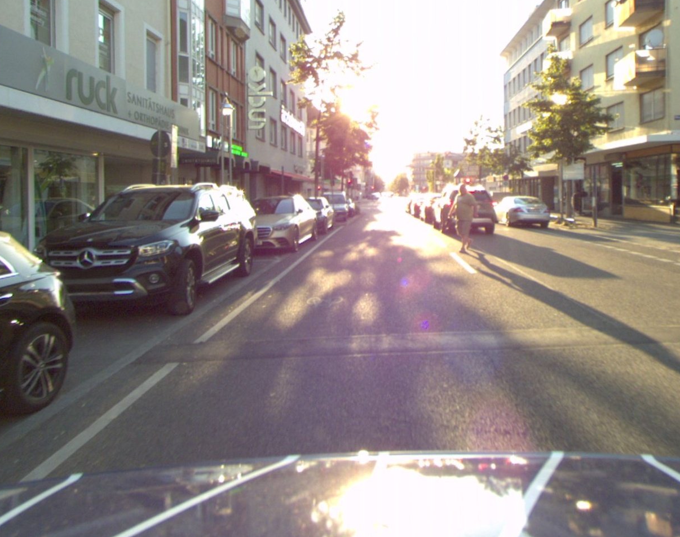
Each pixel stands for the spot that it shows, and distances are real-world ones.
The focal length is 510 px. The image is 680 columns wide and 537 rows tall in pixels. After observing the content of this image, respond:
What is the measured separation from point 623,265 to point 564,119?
44.6ft

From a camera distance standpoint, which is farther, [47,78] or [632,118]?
[632,118]

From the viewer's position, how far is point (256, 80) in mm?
24663

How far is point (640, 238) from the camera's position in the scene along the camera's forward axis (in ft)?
57.3

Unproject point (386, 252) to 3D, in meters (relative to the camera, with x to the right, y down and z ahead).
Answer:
(1.34, -0.46, 13.69)

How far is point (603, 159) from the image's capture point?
94.0 ft

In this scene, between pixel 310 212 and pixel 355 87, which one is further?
pixel 355 87

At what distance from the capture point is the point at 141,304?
642 centimetres

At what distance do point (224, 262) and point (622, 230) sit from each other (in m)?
18.4

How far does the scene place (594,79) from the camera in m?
29.3

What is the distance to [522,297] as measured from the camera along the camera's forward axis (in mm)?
7699

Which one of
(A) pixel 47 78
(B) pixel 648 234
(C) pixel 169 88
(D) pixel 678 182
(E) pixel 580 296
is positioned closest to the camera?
(E) pixel 580 296

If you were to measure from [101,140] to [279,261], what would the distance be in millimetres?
4844

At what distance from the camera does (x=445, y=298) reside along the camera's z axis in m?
7.86

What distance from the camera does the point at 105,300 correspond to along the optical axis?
648 cm

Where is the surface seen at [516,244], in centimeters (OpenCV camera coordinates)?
(534, -72, 1488)

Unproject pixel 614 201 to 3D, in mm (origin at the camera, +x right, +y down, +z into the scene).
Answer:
(15928, -3819, 27953)

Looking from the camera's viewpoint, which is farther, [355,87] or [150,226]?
[355,87]

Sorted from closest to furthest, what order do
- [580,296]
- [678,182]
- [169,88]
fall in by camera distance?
[580,296] < [169,88] < [678,182]

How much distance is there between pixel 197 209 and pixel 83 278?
7.08ft

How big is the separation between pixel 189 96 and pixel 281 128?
1673cm

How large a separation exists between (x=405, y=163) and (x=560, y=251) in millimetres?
64913

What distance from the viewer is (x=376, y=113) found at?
82.3 feet
